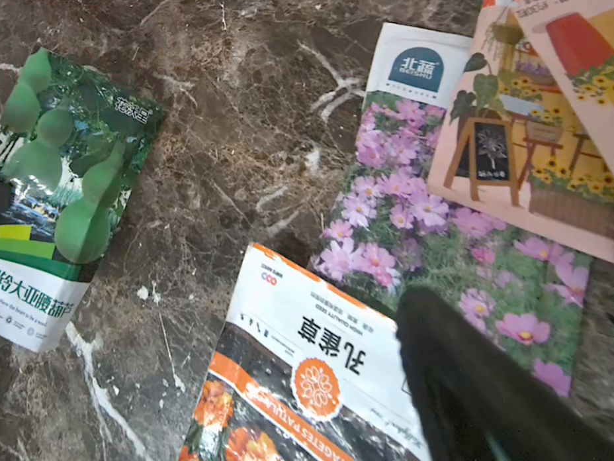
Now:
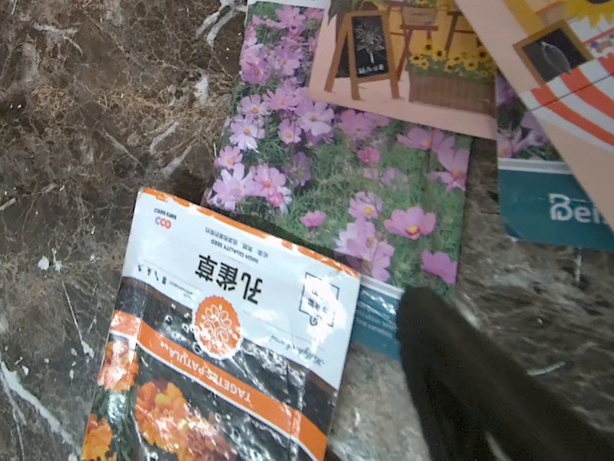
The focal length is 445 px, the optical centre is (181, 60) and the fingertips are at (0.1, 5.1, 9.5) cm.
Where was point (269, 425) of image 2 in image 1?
out of view
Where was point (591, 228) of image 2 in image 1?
out of view
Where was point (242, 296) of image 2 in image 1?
[344, 364]
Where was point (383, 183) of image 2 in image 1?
[497, 284]
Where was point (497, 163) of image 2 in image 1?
out of view
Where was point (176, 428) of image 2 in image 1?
out of view
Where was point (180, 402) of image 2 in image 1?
[272, 453]
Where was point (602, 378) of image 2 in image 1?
out of view
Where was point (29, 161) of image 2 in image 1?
[137, 196]
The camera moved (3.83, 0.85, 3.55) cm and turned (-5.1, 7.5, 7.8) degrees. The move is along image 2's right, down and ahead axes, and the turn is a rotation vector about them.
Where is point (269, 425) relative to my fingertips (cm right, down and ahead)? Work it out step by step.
Match in image 1: out of view, so can't triangulate
Depth by eye ≈ 18.5 cm
Right of the camera ≈ 3.7 cm
Down from the camera ≈ 14.1 cm
Offset = (right, down, depth) − fingertips = (3.7, 14.1, 18.5) − (0.1, 5.1, 9.5) = (3.6, 9.0, 9.0) cm
Between the fingers? no
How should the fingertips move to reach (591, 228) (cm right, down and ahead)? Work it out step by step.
Match in image 1: out of view, so can't triangulate
Depth by eye ≈ 14.9 cm
Right of the camera ≈ 13.8 cm
Down from the camera ≈ 5.2 cm
Offset = (right, down, depth) − fingertips = (13.8, 5.2, 14.9) − (0.1, 5.1, 9.5) = (13.7, 0.1, 5.4) cm
Between the fingers? no
